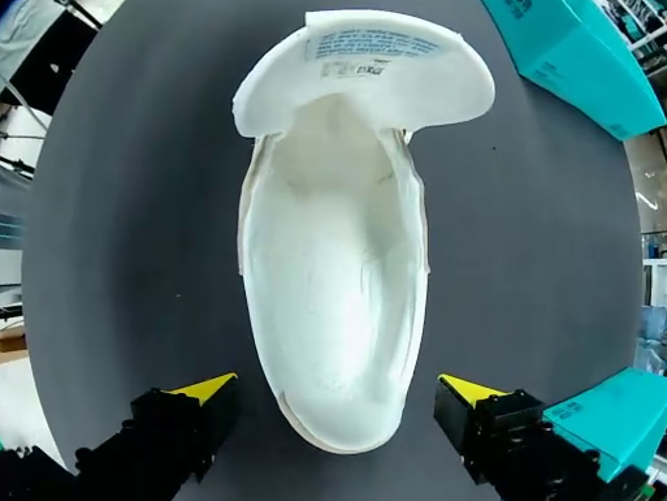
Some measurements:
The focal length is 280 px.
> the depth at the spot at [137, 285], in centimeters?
19.3 cm or so.
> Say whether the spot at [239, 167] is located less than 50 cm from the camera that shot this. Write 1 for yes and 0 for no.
1
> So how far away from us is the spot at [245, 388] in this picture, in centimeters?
The spot at [245, 388] sits about 19.3 cm away.
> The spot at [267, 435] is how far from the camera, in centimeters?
Around 19.0 cm.
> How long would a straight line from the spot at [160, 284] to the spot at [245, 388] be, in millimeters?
roughly 112 mm
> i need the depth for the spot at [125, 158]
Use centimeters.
Its depth is about 20.3 cm.
